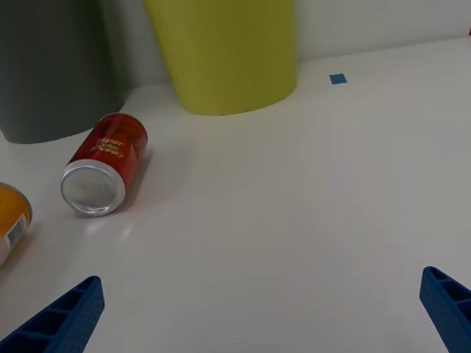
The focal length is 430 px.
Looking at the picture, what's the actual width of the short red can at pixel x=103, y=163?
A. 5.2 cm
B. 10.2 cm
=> A
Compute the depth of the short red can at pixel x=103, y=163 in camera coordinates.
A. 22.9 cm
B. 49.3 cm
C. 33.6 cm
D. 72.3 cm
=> C
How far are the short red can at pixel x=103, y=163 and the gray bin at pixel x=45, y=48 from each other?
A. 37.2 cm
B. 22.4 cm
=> B
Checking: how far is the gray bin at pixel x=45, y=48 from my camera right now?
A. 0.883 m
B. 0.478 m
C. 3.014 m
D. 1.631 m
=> B
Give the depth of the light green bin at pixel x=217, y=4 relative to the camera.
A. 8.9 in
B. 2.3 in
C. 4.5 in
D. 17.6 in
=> D
